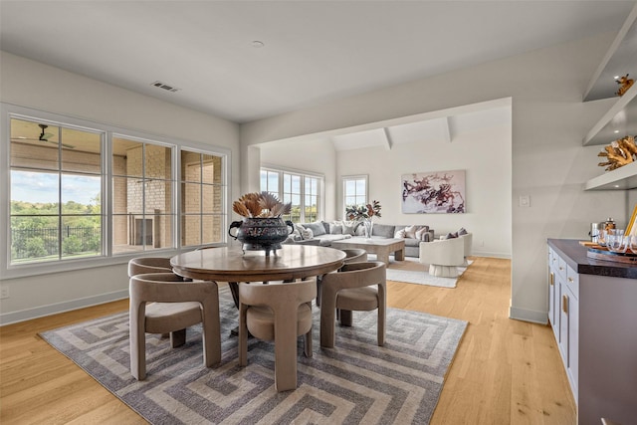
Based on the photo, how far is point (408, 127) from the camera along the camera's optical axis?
7371mm

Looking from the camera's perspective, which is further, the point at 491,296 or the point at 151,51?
the point at 491,296

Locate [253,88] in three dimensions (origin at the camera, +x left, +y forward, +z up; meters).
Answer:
(0.81, 3.71, 1.55)

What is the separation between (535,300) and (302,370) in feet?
7.82

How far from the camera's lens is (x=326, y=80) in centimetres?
349

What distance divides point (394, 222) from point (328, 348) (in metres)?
6.00

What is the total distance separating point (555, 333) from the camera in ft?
7.05

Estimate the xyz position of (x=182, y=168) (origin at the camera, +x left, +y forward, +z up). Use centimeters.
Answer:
(202, 443, 65)

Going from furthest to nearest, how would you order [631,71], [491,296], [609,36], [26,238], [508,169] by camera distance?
1. [508,169]
2. [491,296]
3. [26,238]
4. [609,36]
5. [631,71]

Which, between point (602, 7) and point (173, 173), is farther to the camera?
point (173, 173)

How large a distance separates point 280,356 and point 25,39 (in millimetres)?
3447

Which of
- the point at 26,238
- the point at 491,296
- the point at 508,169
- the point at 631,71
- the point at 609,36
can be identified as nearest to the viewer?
the point at 631,71

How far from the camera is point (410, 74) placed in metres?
3.32

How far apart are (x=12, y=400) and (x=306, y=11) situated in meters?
3.15

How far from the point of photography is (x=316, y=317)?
2.95m

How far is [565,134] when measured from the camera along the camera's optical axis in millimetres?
2736

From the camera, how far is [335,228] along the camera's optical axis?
25.0ft

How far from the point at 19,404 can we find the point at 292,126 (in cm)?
395

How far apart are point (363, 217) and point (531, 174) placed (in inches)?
148

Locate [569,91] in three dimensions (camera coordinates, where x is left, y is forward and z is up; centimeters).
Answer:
(-229, 272, 111)

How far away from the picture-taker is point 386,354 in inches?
84.8

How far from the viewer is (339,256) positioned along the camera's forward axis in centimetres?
233

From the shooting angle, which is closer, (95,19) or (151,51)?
(95,19)
